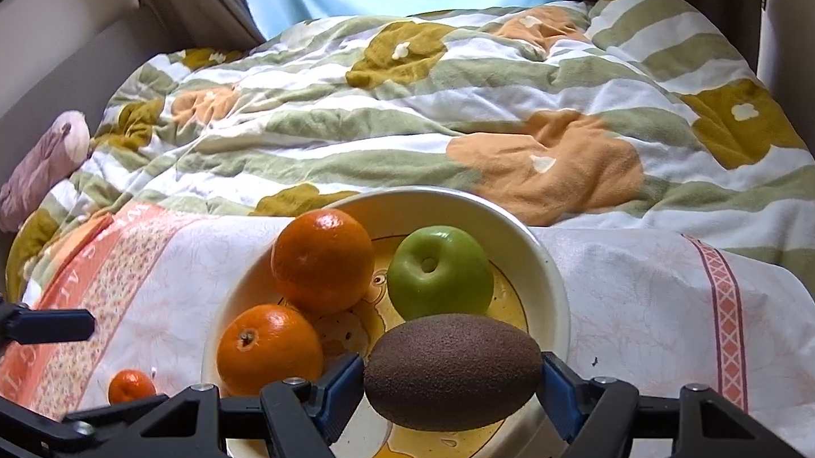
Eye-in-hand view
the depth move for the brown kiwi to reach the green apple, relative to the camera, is farther
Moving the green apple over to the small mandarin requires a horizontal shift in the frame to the left.
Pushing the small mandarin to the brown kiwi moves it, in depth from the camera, closer
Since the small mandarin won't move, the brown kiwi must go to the left in the image to meet it.
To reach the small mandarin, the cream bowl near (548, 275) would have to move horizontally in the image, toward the left.
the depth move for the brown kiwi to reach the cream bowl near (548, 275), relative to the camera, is farther
